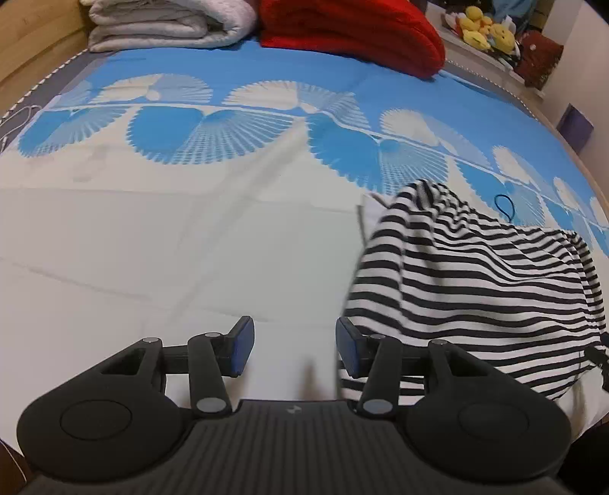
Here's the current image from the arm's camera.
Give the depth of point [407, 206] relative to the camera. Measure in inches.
10.8 inches
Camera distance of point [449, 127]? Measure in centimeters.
53.6 centimeters
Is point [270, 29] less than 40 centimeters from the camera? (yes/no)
no
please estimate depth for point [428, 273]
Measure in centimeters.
25.2 centimeters
